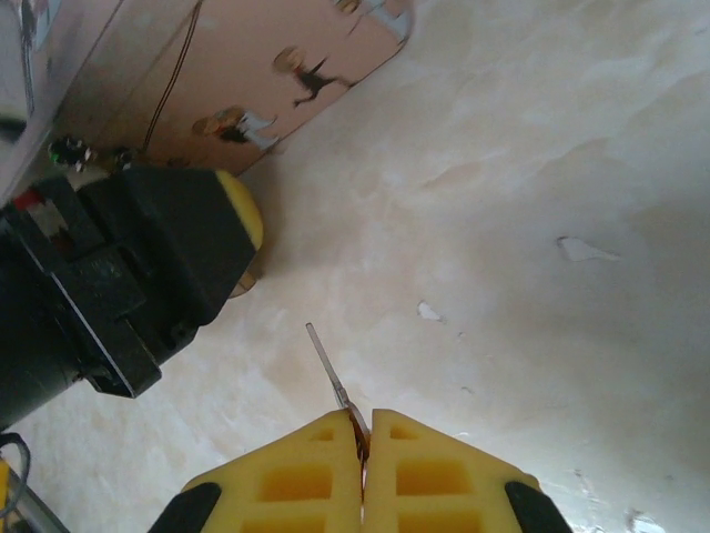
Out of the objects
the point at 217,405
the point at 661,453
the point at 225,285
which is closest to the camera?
the point at 661,453

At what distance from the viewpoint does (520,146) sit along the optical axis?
5.25 inches

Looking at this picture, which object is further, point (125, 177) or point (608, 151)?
point (125, 177)

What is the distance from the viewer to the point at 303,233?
19.4cm

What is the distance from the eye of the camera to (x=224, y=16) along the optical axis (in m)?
0.132

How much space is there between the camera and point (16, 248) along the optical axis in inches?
4.72

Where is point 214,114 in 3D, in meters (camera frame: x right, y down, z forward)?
(-0.057, -0.063, 0.175)

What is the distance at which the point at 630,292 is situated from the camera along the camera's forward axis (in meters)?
0.113

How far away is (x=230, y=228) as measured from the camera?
17.3cm

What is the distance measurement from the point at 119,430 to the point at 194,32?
10.86 inches

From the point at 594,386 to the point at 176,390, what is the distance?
0.223 meters

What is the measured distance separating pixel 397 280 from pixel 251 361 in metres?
0.094

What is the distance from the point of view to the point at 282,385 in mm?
197

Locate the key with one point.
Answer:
[333, 372]

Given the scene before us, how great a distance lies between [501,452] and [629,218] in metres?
0.077

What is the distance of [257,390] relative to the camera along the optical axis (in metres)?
0.209

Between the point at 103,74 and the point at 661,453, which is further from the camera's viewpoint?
the point at 103,74

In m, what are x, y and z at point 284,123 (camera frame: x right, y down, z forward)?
(-0.031, -0.065, 0.192)
